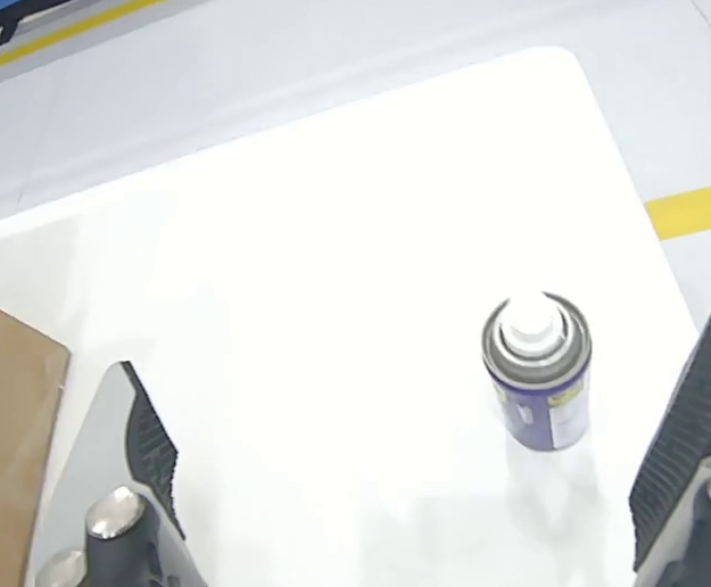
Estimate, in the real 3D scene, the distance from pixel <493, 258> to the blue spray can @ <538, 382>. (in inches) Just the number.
6

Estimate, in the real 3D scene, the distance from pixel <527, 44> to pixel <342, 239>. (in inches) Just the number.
48

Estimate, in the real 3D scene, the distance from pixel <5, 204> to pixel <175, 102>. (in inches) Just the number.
23

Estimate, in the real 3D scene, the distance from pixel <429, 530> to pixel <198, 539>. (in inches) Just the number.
5

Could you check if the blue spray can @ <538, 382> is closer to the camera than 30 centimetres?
yes

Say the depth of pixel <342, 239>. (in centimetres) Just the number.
40

